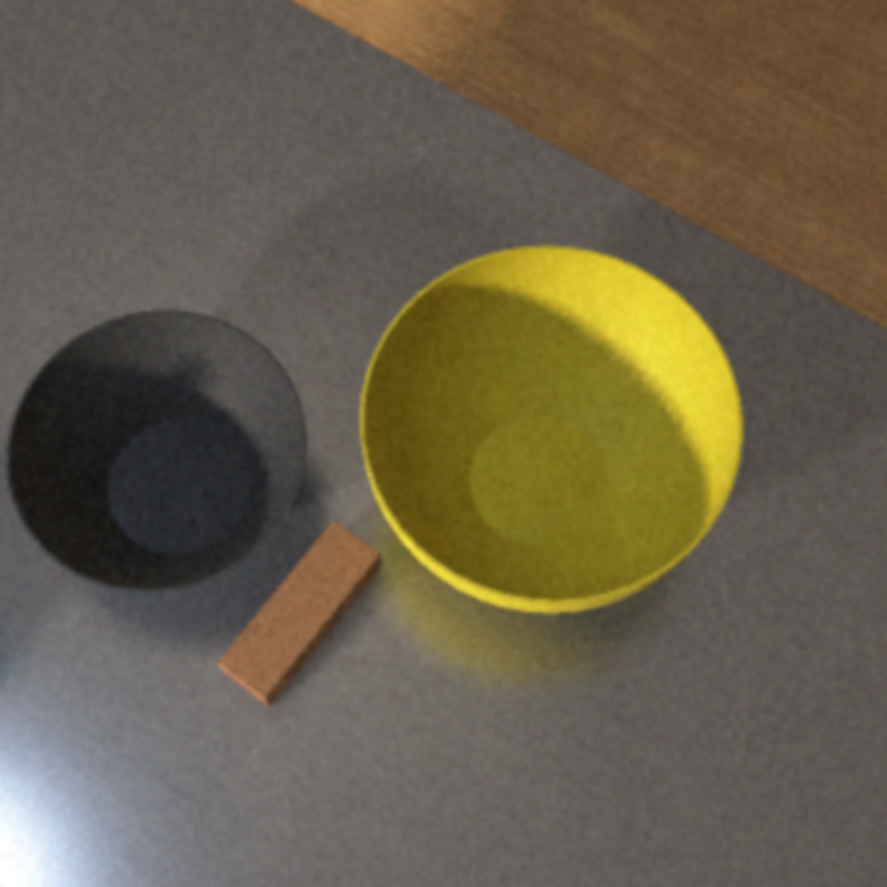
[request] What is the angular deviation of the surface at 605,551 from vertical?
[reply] 48 degrees
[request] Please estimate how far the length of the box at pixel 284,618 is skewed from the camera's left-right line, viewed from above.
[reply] 53 degrees
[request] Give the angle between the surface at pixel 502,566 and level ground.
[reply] 43 degrees
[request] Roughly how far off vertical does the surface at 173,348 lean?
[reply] 29 degrees
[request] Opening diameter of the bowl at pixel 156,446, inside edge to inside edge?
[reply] 0.205 metres
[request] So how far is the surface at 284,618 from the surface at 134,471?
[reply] 0.173 metres
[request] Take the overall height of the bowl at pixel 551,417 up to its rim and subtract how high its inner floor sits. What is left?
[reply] 0.131 metres
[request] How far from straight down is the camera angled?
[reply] 20 degrees
